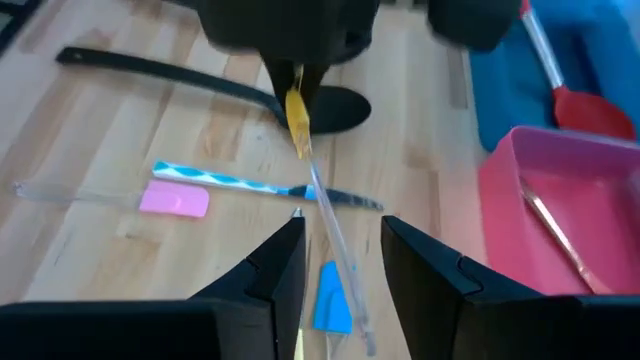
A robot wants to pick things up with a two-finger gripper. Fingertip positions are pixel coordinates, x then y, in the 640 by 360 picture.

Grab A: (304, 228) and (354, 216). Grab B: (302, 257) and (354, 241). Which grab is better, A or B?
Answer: A

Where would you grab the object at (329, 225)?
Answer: [[313, 227], [346, 218]]

